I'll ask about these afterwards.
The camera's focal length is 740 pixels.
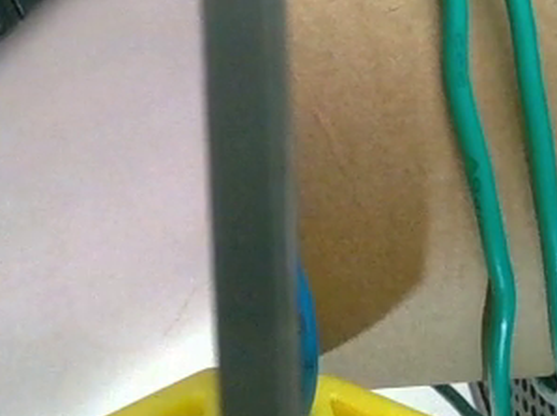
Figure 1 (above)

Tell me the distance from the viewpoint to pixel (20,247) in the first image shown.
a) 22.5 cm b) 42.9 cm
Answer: b)
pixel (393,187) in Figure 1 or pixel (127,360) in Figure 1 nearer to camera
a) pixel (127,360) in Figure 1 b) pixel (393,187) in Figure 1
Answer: b)
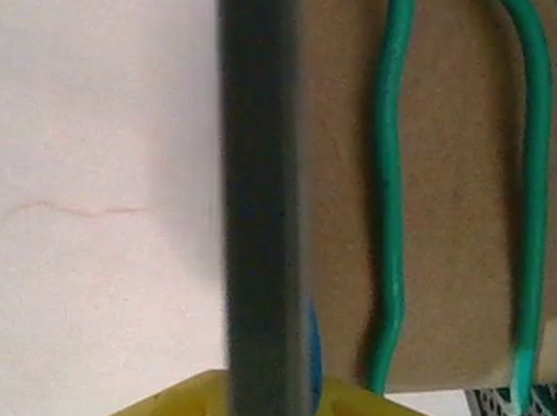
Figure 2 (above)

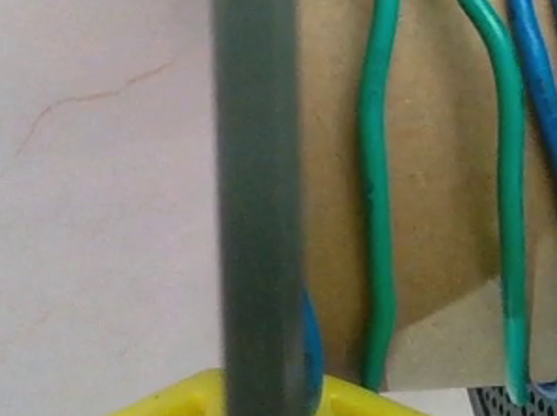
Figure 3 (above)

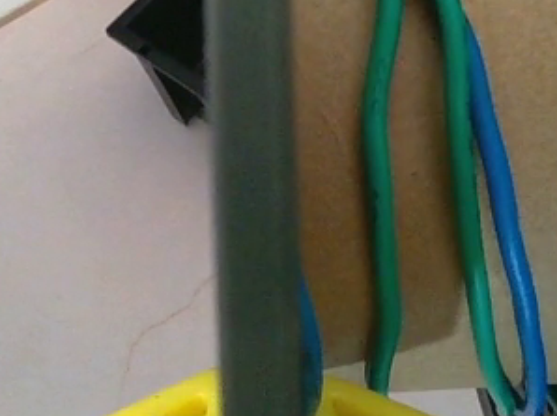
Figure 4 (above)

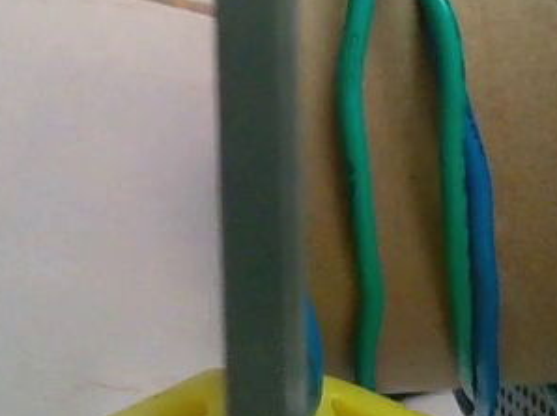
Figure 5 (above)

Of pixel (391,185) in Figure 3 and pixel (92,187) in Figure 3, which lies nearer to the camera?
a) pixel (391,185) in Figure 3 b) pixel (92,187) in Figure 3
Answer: a)
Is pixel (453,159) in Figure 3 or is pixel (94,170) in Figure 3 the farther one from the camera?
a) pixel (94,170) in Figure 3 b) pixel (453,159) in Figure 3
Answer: a)
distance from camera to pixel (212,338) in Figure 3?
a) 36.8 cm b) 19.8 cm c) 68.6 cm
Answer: a)
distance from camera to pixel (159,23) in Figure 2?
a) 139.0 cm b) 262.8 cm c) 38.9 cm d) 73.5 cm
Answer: c)
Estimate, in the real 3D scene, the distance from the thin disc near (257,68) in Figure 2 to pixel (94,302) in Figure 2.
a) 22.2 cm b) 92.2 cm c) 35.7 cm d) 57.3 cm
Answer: c)
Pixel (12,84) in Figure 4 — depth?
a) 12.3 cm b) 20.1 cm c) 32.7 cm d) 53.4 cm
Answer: d)
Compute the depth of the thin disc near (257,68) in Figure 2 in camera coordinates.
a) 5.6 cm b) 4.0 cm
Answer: b)
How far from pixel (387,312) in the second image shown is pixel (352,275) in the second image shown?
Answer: 0.7 cm
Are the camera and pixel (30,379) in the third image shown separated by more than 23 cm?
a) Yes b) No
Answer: a)
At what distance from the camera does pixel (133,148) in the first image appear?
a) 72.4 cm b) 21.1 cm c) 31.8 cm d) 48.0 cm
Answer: d)
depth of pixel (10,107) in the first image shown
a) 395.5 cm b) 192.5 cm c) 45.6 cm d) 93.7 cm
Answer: c)
